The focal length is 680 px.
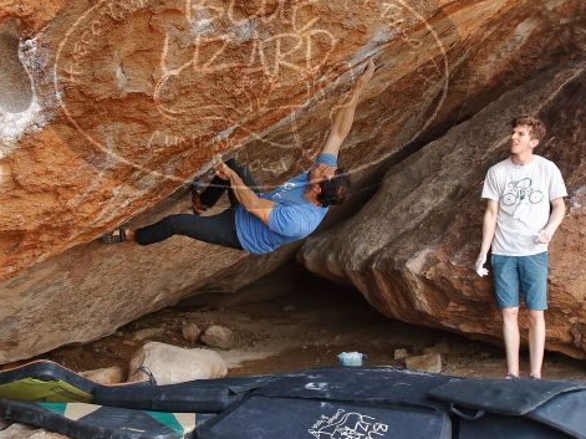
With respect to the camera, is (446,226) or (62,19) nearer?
(62,19)

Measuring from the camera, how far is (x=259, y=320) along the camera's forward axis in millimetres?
5890

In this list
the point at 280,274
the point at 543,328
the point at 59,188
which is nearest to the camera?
the point at 59,188

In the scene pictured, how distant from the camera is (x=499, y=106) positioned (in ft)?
15.1

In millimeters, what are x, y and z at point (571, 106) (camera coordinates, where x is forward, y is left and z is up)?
(4050, -1609, 657)

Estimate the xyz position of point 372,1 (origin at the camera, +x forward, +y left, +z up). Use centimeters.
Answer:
(272, -31, 87)

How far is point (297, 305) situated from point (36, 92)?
4168mm

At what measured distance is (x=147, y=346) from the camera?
4141 mm

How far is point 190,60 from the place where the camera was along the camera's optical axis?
262 cm

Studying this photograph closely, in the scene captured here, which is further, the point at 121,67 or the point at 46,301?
the point at 46,301

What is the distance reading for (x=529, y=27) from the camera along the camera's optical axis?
4.54 m

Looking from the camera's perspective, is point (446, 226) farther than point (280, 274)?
No

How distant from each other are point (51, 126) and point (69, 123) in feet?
0.22

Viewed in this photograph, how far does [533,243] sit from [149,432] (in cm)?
211

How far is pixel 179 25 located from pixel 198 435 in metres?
1.60

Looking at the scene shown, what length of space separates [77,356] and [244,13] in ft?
10.2

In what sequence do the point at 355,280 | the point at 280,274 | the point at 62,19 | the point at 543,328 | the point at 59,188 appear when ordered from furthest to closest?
the point at 280,274 > the point at 355,280 > the point at 543,328 > the point at 59,188 > the point at 62,19

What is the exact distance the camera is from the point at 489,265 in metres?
3.81

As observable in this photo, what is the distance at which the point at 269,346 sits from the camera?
5.18 metres

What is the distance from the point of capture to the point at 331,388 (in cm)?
296

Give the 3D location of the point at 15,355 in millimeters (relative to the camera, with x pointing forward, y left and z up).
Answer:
(3990, 1652, -808)

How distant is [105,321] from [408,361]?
78.5 inches

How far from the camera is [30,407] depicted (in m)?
3.00
